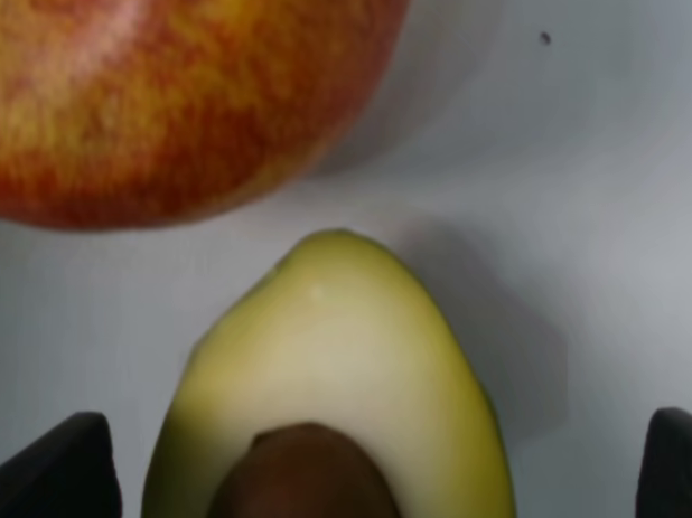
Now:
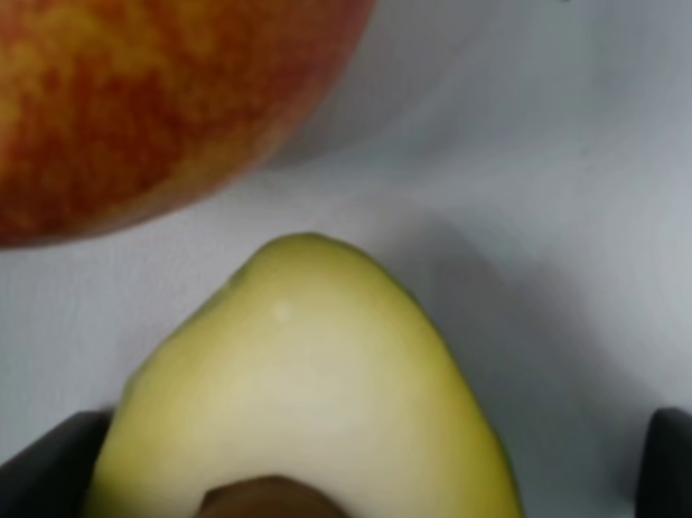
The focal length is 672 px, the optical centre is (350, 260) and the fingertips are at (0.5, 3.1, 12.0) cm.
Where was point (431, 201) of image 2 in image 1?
[437, 207]
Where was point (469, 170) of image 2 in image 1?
[469, 182]
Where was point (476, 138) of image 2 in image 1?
[475, 155]
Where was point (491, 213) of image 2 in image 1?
[487, 217]
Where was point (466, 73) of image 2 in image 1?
[466, 101]
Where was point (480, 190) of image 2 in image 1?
[479, 198]
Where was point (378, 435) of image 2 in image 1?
[392, 392]
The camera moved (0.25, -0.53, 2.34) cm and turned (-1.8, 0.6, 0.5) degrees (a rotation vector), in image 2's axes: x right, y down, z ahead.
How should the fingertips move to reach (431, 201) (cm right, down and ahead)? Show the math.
In image 1: (437, 207)
Lens distortion: small, but the shift is too small to rely on once the turn is undone
Depth by eye ≈ 12.2 cm
Right of the camera = (x − centre x) × depth ÷ focal length = (431 − 350) × 12.2 ÷ 672 = 1.5 cm
Down from the camera = (y − centre y) × depth ÷ focal length = (201 − 260) × 12.2 ÷ 672 = -1.1 cm
From the fingertips = (right, down, depth) − fingertips = (1.5, -1.1, 12.2) − (0.5, 3.1, 12.0) = (1.0, -4.2, 0.2) cm
Would the fingertips close on that exact spot? no
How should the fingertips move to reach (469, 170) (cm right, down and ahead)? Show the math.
In image 1: (469, 182)
Lens distortion: small
With the camera's turn undone = (469, 182) rotated by (1.8, -0.6, -0.5) degrees = (461, 160)
Shift in y = 160 − 170 = -10 px
Pixels from centre = 160 − 260 = -100 px
Depth = (focal length × move down − pixels from centre × move ahead) ÷ shift = (672 × (-0.53) − (-100) × 2.34) ÷ (-10) = (-356.16 − (-234)) ÷ (-10) = -122.16 ÷ (-10) = 12.2 cm
Right of the camera = (x − centre x) × depth ÷ focal length = (469 − 350) × 12.2 ÷ 672 = 2.2 cm
Down from the camera = (y − centre y) × depth ÷ focal length = (170 − 260) × 12.2 ÷ 672 = -1.6 cm
From the fingertips = (right, down, depth) − fingertips = (2.2, -1.6, 12.2) − (0.5, 3.1, 12.0) = (1.7, -4.7, 0.2) cm
Would the fingertips close on that exact spot? no
